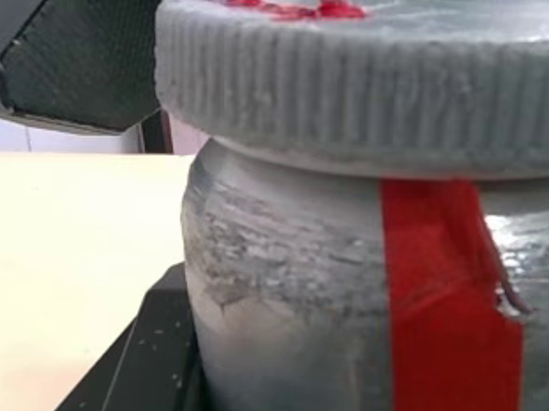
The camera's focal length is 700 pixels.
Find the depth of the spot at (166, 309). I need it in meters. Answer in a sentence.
The camera is 0.075 metres from the spot at (166, 309).
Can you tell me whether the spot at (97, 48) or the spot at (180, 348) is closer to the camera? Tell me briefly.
the spot at (180, 348)
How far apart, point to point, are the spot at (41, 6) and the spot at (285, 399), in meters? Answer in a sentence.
It comes to 0.055 metres.
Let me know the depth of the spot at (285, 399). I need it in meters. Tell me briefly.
Maybe 0.060 metres.
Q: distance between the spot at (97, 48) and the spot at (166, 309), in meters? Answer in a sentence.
That's roughly 0.038 metres.
